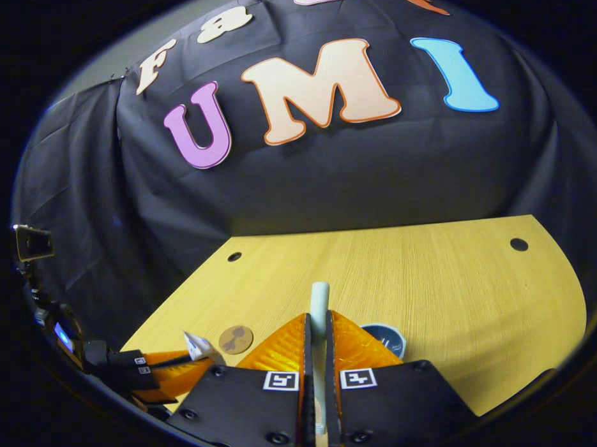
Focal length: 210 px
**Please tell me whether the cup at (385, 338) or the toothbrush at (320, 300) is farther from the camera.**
cup

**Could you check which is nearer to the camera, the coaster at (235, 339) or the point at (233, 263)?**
coaster at (235, 339)

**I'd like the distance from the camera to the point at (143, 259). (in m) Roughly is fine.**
0.76

